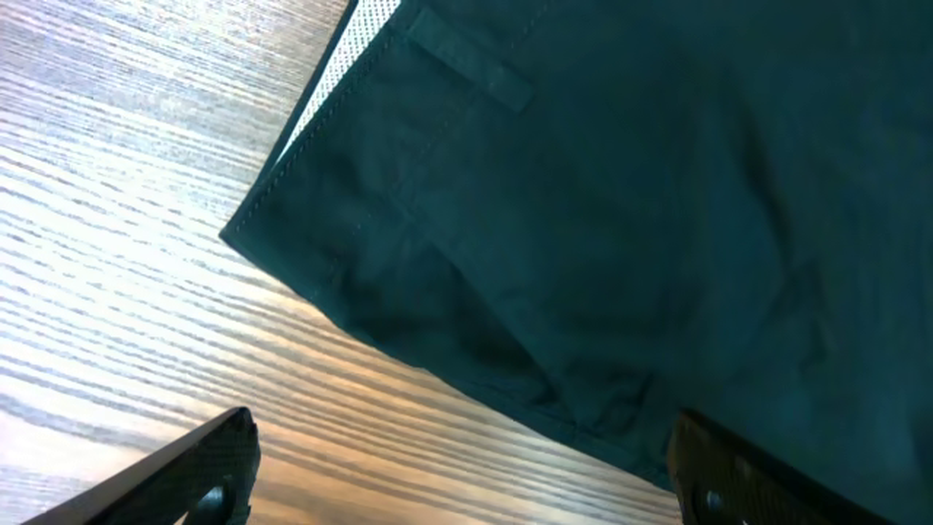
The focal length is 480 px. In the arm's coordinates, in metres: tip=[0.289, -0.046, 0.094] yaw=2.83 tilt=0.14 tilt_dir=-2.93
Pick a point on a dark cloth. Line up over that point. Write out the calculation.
Dark cloth: at (591, 203)
Spot straight below the gripper: (435, 250)
Gap right in the image ≈ 0.064 m
Gap up in the image ≈ 0.017 m
Image right, in the arm's axes = (cos(yaw), sin(yaw)) = (cos(2.83), sin(2.83)) = (-0.952, 0.307)
Image up, in the arm's axes = (-sin(yaw), cos(yaw)) = (-0.307, -0.952)
Move = gap right × image right + gap up × image up = 0.064 × (-0.952, 0.307) + 0.017 × (-0.307, -0.952) = (-0.066, 0.003) m
New position = tip + move = (0.289, -0.046) + (-0.066, 0.003) = (0.223, -0.043) m
Length of the move = √((-0.066)² + 0.003²) = 0.066 m
Lined up to begin with (within 0.02 m)? 0.066 ≥ 0.02, so no
